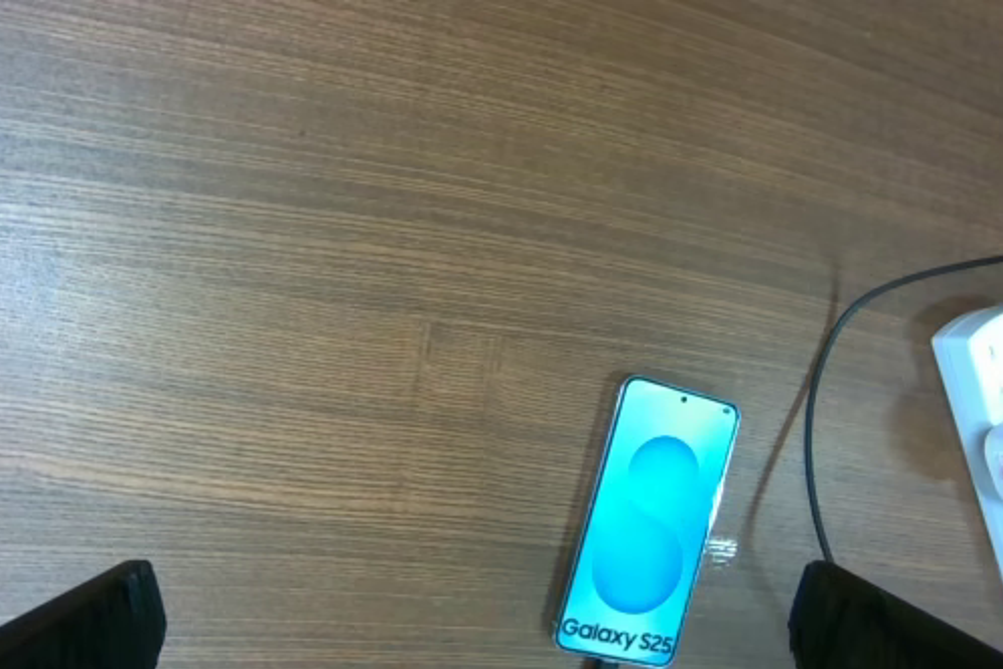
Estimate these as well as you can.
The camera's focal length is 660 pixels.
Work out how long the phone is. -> 14.5 cm.
